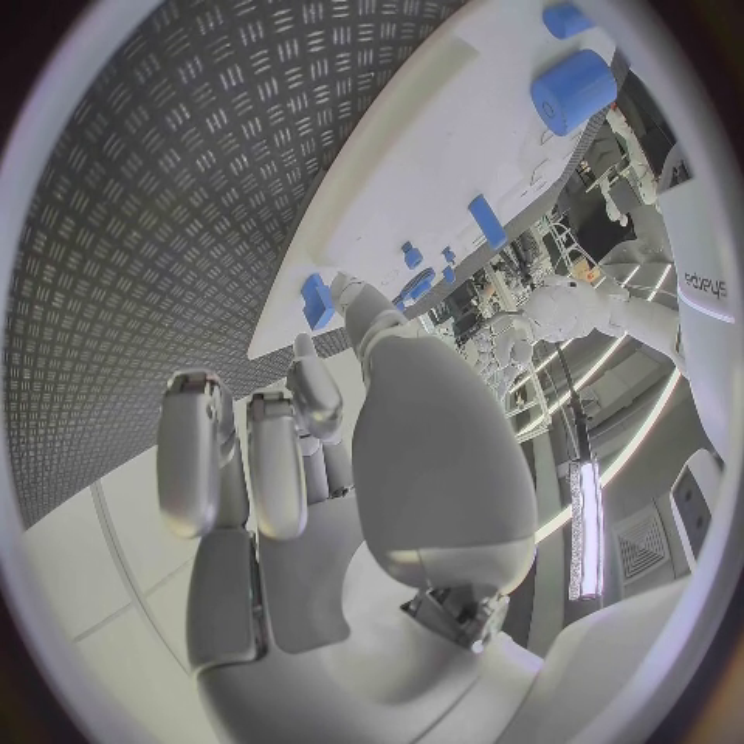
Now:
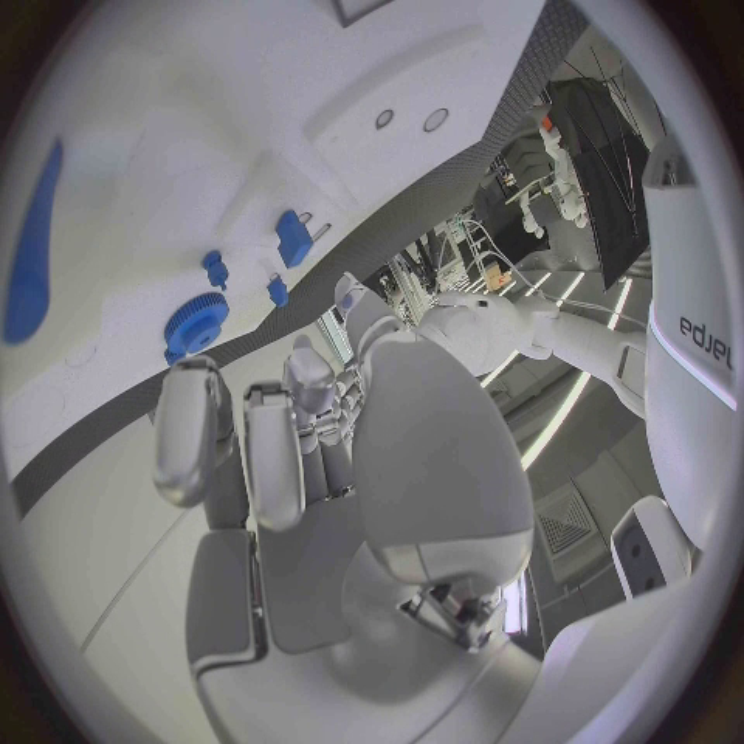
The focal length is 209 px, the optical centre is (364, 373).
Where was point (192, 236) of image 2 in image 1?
[451, 236]
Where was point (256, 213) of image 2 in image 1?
[470, 230]
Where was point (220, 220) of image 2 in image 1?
[460, 232]
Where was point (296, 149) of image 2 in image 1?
[493, 207]
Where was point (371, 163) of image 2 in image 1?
[511, 207]
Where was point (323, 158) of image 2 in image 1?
[498, 210]
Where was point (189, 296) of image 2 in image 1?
[425, 265]
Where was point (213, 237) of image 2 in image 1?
[453, 238]
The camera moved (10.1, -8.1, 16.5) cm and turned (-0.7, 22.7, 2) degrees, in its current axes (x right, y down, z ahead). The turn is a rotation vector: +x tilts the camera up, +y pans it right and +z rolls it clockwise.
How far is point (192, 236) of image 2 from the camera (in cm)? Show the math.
Match in image 1: (451, 236)
Lens distortion: too large to triangulate
Estimated depth: about 8.2 cm
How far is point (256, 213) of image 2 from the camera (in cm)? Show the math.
Match in image 1: (470, 230)
Lens distortion: too large to triangulate
Estimated depth: about 10.4 cm
